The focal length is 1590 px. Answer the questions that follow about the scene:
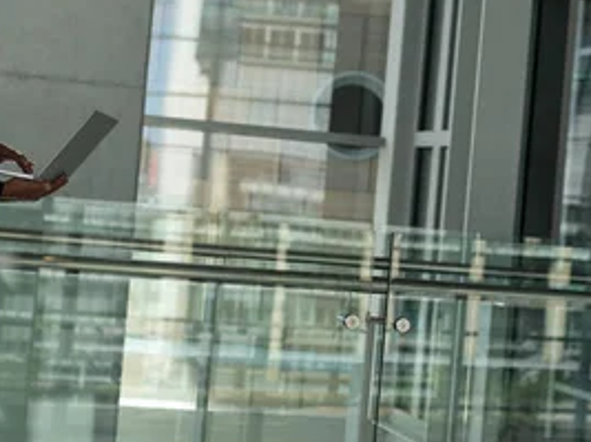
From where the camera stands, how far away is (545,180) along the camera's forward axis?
9.32 meters

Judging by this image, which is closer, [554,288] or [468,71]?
[554,288]

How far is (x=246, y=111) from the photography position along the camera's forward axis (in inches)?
396

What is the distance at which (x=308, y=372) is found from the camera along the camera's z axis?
469cm

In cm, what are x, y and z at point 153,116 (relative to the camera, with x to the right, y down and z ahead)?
(-88, -66, 990)

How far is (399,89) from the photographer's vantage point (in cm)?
1006

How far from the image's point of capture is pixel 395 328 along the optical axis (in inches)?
186

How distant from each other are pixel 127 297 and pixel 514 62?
4.74 m

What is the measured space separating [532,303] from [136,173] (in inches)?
120

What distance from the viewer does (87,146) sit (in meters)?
4.98

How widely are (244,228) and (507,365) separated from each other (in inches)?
38.2

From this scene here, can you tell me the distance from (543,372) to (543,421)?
183mm

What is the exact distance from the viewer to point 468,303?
4820 millimetres

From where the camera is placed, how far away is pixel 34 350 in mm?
4517

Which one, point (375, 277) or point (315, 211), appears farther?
point (315, 211)

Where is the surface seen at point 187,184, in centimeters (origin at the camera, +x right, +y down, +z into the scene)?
(-67, -23, 986)

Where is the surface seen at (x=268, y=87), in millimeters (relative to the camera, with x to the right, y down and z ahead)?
(-168, -851, 10123)

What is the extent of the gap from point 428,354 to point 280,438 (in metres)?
0.51

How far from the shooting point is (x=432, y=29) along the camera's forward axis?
32.9 feet

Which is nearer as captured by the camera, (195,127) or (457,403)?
(457,403)

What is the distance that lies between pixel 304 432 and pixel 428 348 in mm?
444
